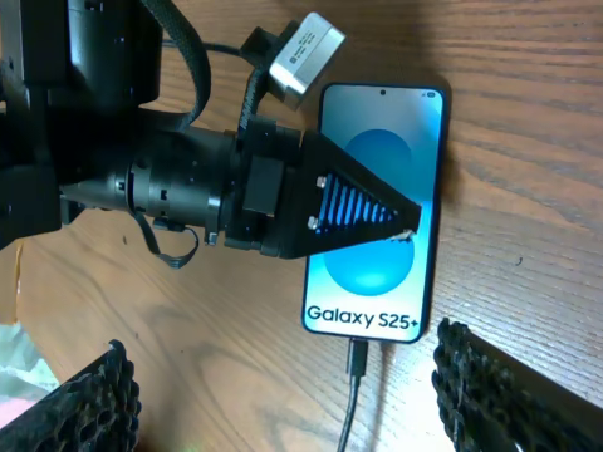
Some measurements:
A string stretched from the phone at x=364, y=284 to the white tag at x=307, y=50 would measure 14.1cm.
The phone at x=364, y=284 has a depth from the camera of 25.9cm.
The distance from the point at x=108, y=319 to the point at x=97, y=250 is 10.0cm.
